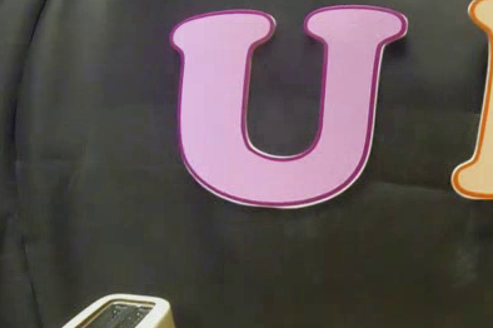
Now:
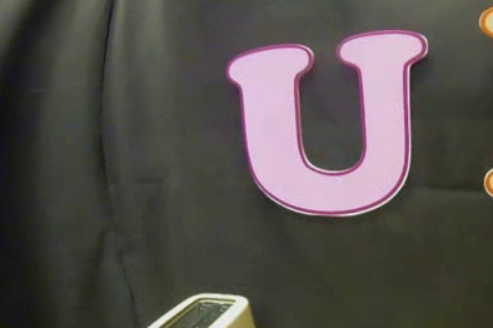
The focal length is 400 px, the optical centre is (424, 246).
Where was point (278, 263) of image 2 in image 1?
[203, 260]
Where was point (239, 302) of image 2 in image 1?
[160, 305]
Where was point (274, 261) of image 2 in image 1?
[199, 257]
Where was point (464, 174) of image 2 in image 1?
[425, 169]
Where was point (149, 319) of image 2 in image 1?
[55, 324]
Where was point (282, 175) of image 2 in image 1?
[217, 158]
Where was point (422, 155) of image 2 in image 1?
[383, 145]
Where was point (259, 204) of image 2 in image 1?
[186, 190]
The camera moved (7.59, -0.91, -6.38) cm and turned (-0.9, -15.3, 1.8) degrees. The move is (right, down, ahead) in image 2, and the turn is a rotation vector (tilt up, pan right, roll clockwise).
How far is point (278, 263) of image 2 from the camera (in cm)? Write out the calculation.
Same point in image 1: (203, 260)
Lens distortion: too large to triangulate
Depth by eye ≈ 61.4 cm
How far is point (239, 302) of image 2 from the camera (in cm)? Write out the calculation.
Same point in image 1: (160, 305)
Lens distortion: too large to triangulate
Depth by eye ≈ 59.0 cm
